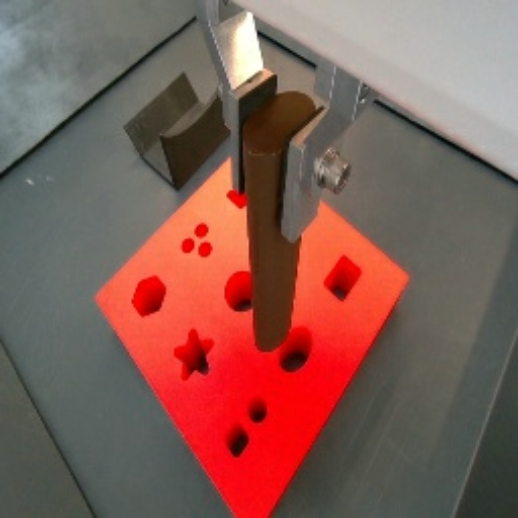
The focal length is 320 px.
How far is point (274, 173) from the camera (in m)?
0.12
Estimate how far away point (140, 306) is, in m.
0.33
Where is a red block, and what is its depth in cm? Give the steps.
Pixel: (181, 306)
Opposite edges: (145, 244), (335, 405)
Span in pixels = √((335 - 145)² + (405 - 244)²) = 249 px
Physical span ≈ 22.9 cm
Distance from the camera = focal length · physical span / span in pixels = 320 · 22.9 / 249 = 29.4 cm
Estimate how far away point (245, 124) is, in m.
0.13
